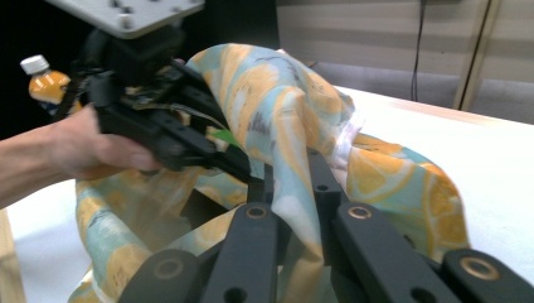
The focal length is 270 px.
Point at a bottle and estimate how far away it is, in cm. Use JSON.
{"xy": [49, 82], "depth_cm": 44.3}
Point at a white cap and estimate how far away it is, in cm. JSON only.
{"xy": [34, 65], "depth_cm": 42.9}
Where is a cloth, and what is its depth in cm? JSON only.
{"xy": [287, 111], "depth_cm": 8.8}
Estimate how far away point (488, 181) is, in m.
0.288
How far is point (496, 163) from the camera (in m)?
0.304
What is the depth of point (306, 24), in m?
1.623
